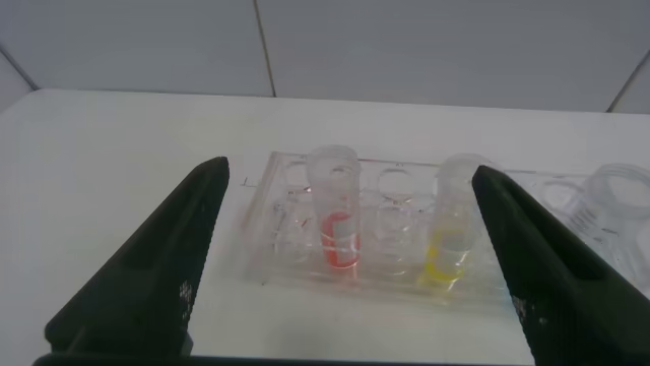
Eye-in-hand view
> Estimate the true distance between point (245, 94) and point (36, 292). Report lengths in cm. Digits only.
30.9
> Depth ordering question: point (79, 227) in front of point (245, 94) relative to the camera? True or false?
true
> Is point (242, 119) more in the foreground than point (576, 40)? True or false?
false
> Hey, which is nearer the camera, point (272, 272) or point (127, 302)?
point (127, 302)
